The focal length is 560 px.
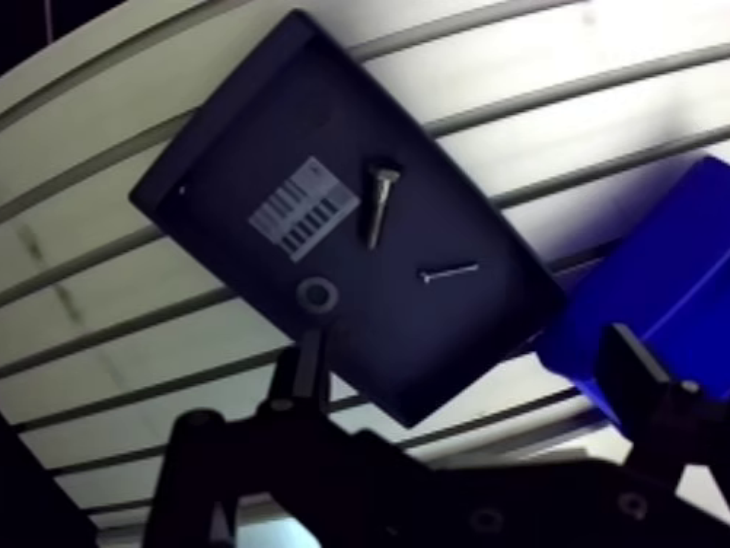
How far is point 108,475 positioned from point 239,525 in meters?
0.112

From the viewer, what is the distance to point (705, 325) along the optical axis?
1.047 feet

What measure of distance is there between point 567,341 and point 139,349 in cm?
26.1

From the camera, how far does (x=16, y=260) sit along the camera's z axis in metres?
0.306

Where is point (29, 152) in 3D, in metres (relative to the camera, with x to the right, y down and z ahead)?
(-0.194, -0.071, 0.276)

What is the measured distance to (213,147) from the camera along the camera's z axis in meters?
0.276

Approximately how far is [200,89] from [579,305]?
0.786ft

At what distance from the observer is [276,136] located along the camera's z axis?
27.5cm

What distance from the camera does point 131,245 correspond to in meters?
0.310

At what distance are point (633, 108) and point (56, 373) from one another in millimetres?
405

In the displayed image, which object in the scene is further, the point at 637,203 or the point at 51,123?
the point at 637,203

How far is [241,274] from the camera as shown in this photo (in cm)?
29.5

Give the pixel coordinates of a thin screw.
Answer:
(449, 273)

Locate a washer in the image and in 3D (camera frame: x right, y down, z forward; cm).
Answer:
[319,295], at (-2.5, 1.2, 31.3)

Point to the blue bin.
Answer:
(694, 292)

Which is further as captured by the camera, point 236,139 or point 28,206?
point 28,206

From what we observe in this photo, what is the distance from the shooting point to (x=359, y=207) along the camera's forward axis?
0.959 feet

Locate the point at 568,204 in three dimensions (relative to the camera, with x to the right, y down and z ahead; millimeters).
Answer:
(116, -39, 302)

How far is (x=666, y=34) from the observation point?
0.256 meters

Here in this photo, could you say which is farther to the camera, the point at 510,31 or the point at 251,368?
the point at 251,368

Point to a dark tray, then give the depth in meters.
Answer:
(410, 357), 0.333 meters
